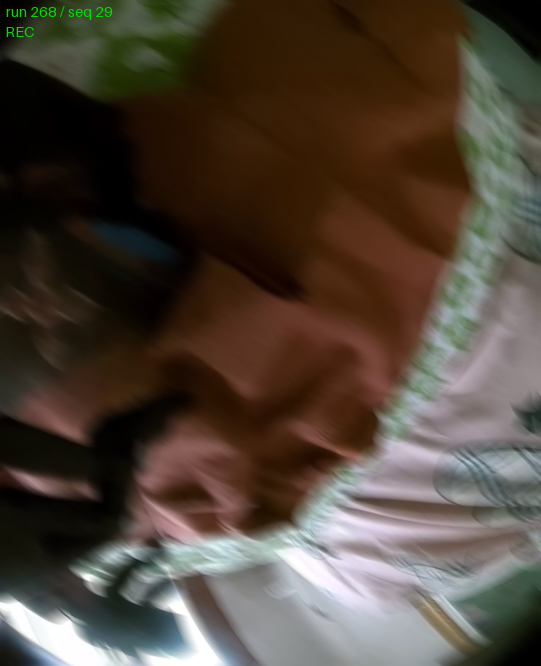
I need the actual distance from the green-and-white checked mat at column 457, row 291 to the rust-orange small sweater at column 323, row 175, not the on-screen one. ~19.1 centimeters
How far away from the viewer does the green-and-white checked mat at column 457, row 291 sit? ~19.9 centimeters
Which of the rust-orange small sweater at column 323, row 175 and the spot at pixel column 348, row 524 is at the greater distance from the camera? The spot at pixel column 348, row 524
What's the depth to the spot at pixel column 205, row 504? ~18.9 centimeters
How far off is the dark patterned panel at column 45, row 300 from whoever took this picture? ~9.1 centimeters
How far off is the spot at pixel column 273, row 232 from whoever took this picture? ~11.9 centimeters
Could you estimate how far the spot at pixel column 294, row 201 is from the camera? ~11.2 centimeters
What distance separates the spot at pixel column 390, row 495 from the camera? ~33.0 centimeters
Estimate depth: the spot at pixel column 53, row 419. ~12.4 centimeters
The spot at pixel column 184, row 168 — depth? ~9.3 centimeters
